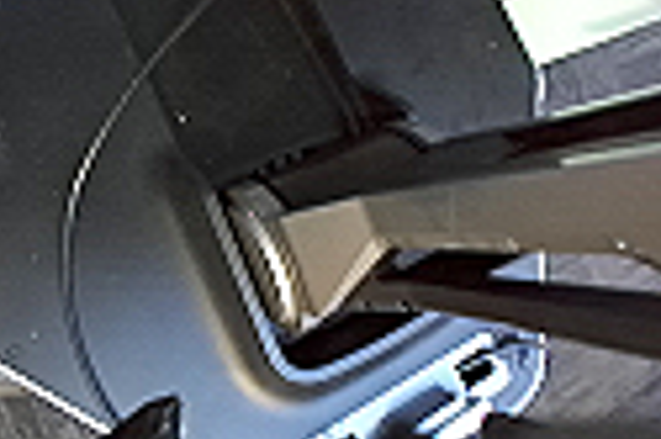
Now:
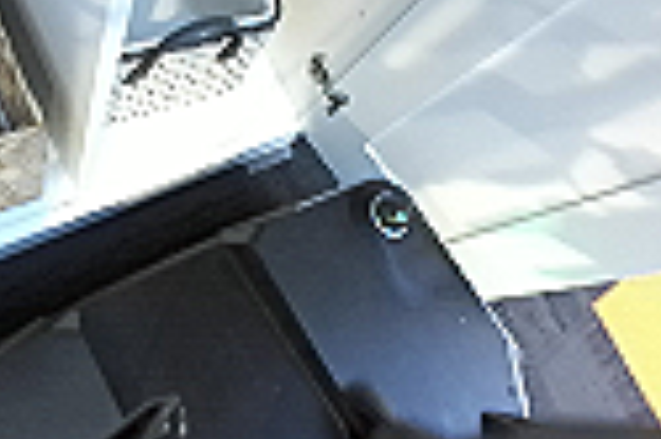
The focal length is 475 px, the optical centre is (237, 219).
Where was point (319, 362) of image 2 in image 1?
[336, 51]
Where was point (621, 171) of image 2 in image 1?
out of view
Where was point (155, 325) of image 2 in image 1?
[174, 1]
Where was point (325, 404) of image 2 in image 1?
[336, 96]
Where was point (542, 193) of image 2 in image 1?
out of view
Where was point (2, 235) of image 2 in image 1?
out of view
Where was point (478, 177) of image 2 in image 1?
out of view
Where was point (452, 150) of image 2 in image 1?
out of view
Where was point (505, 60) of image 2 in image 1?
out of view
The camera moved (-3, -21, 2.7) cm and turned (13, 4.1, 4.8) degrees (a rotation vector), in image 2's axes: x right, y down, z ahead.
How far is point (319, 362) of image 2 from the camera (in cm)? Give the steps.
Same point in image 1: (336, 51)
Lens distortion: small
With the camera's turn undone = (336, 51) rotated by (-13, -4.1, -4.8) degrees = (288, 160)
Disparity in y = 160 − 362 = -202 px
Pixels from centre = 160 − 219 = -59 px
Depth = (focal length × move down − pixels from centre × move ahead) / disparity = (475 × (-21) − (-59) × 2.7) / (-202) = (-9975 − (-159.3)) / (-202) = -9815.7 / (-202) = 48.6 cm
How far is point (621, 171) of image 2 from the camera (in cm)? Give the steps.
Same point in image 1: out of view, so can't triangulate
Depth by eye ≈ 50.5 cm
